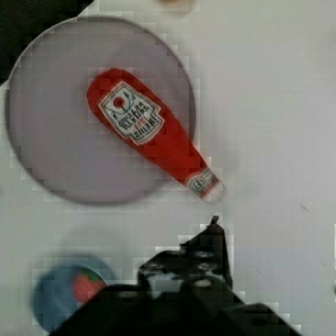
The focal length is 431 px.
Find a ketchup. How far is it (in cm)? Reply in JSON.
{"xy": [150, 132], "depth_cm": 51.8}
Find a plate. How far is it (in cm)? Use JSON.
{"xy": [59, 140], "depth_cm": 54.7}
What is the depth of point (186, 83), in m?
0.56
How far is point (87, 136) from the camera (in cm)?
55.0
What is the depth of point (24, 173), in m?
0.56
